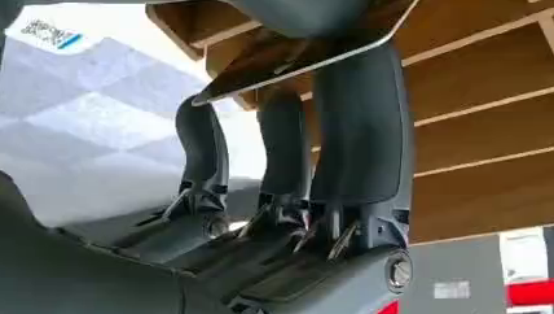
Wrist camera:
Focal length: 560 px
If I'm looking through this camera, how far away is point column 421, row 51?
0.5 feet
How far back from the lens is point column 67, row 96?
7.7 feet
Point column 51, row 116 — depth?
8.3 feet
How far would I have to move to get from point column 421, row 51 to point column 51, row 116 in a straight line?
8.4 feet
nearer the camera? point column 80, row 144 or point column 93, row 79
Point column 93, row 79
From point column 488, row 75, how far is point column 80, row 144?
9.4 feet
Looking at this photo, what's the depth of point column 30, row 138?
9.1 feet
